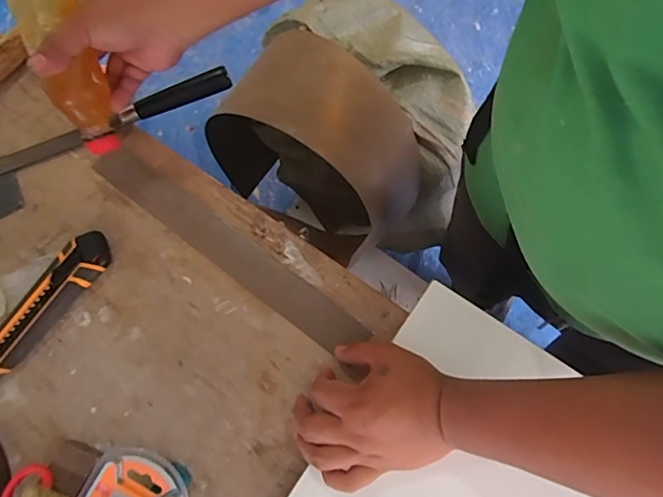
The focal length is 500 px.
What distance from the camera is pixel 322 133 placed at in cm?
70.5

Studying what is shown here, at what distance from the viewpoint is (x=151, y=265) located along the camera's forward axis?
52.1 cm

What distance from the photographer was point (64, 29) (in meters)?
0.447

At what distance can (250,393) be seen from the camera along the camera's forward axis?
0.476 metres

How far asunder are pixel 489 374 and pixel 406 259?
801mm

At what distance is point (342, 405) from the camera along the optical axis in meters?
0.395

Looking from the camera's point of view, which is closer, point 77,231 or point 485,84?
point 77,231

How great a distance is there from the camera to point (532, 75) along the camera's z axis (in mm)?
288

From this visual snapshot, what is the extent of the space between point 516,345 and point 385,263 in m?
0.683

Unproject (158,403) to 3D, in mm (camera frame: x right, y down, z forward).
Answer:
(-163, 147, 480)

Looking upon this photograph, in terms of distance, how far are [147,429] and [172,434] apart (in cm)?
2.4

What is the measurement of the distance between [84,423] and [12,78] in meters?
0.407

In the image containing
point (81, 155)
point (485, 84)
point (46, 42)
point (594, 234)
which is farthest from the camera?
point (485, 84)

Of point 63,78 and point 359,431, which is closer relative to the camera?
point 359,431

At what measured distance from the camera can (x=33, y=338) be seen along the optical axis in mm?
500

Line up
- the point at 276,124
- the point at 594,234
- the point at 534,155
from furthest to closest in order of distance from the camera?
the point at 276,124, the point at 534,155, the point at 594,234

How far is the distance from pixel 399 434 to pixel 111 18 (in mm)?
421

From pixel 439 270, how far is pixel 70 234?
0.909 meters

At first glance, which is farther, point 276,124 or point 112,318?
point 276,124

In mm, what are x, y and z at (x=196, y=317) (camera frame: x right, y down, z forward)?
(-133, 68, 500)

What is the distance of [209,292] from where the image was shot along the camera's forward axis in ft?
1.670

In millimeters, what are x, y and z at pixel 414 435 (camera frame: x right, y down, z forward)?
(66, 146, 388)

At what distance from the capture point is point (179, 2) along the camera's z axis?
1.391ft
